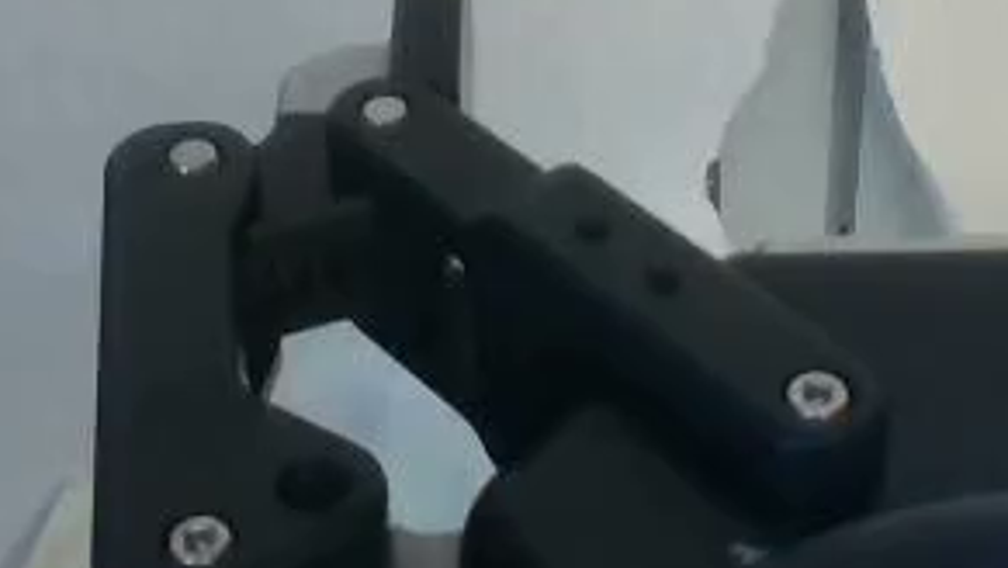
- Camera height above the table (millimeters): 468
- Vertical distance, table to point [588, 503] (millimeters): 373
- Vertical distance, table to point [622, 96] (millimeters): 0
